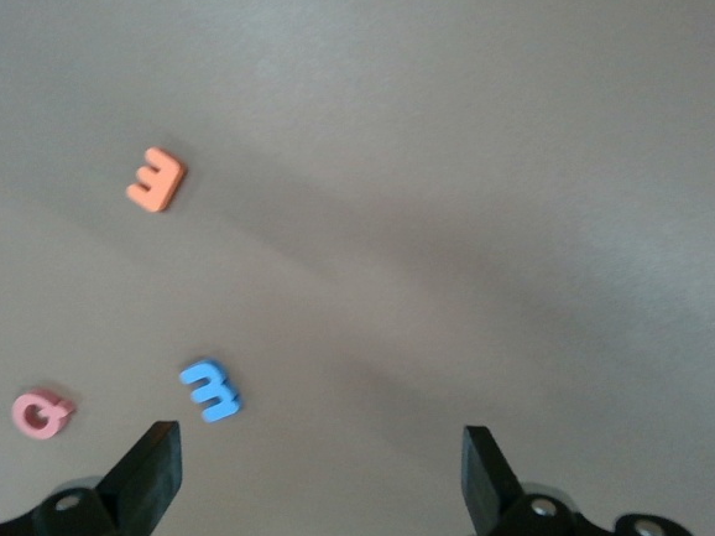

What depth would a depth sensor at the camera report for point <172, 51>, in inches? 9.7
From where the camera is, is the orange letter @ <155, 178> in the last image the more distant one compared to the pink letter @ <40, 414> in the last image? No
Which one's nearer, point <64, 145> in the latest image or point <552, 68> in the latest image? point <552, 68> in the latest image
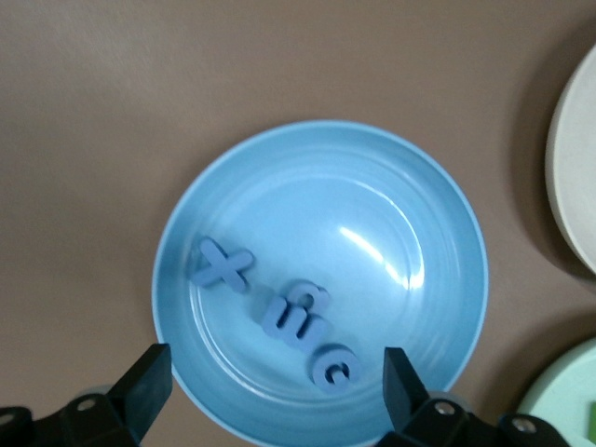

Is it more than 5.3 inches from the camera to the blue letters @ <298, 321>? Yes
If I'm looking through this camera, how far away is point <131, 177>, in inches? 8.3
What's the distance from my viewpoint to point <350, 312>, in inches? 9.1
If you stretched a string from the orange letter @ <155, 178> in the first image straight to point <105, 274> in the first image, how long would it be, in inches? 2.8
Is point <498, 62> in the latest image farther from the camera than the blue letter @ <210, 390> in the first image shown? No
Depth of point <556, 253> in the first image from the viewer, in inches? 9.9
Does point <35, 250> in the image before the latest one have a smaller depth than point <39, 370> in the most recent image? No
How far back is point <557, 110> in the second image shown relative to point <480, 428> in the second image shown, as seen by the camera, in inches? 4.8
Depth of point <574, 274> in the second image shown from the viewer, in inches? 10.1
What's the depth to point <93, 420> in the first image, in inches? 12.3
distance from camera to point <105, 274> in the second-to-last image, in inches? 11.2
